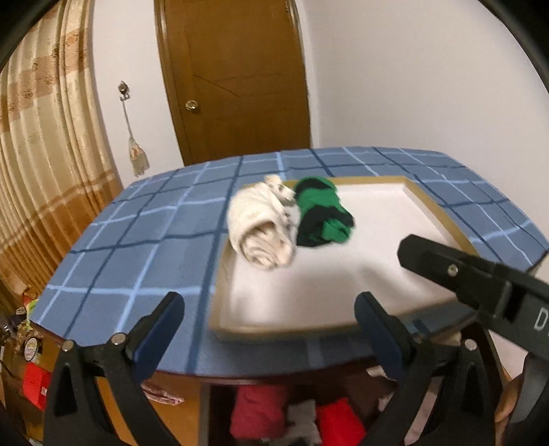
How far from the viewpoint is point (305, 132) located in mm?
1111

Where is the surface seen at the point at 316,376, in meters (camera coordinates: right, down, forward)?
(0.035, 0.102, 0.125)

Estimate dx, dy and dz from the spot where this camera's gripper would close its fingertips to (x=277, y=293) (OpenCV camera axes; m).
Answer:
(0.008, 0.020, 0.060)

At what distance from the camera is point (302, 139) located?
1134mm

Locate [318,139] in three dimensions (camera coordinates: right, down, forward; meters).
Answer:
(0.295, -0.558, 1.131)

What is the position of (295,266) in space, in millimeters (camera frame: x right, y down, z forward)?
(28, 33, 214)

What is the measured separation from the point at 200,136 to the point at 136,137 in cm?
37.1

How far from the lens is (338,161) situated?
1.489 feet

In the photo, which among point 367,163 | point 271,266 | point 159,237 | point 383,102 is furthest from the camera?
point 383,102

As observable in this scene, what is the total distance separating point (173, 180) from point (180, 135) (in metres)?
0.70

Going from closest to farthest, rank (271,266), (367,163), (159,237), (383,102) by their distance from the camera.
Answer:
1. (271,266)
2. (159,237)
3. (367,163)
4. (383,102)

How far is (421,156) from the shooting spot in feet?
1.60

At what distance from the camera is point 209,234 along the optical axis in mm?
277

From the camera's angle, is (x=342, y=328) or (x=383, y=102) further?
(x=383, y=102)

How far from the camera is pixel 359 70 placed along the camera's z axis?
0.65m

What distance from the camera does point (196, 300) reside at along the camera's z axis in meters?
0.19

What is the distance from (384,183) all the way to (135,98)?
3.852 ft

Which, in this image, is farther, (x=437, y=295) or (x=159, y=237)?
(x=159, y=237)

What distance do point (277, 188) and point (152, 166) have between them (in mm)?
1039

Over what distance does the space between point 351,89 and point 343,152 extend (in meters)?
0.53

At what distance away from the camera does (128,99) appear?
749mm

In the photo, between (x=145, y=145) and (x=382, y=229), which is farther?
(x=145, y=145)

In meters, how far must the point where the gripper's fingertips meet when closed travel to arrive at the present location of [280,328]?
0.03

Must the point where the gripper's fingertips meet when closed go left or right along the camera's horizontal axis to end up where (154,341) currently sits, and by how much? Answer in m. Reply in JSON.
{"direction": "left", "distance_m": 0.042}

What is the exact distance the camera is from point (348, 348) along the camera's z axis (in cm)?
13.7

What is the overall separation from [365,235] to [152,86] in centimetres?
118.1

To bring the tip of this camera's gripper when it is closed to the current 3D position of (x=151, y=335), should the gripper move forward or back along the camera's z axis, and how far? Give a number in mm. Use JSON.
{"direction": "back", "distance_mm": 68}
